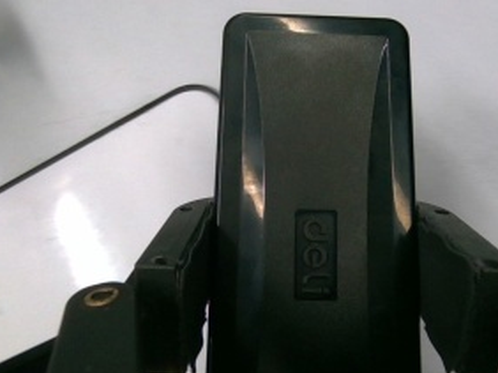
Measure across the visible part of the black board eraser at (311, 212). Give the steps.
Physical size ≈ 4.2 cm
Opposite edges: (218, 212), (414, 212)
Size in the image = 414 - 218 = 196 px
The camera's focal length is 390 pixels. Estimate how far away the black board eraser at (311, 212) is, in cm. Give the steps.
Depth = focal length × physical size / size in the image = 390 × 4.2 / 196 = 8.4 cm
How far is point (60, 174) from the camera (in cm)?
18.8
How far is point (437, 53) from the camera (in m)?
0.20
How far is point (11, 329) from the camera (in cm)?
16.4
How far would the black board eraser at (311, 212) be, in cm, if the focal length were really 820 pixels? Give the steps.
Depth = focal length × physical size / size in the image = 820 × 4.2 / 196 = 17.6 cm
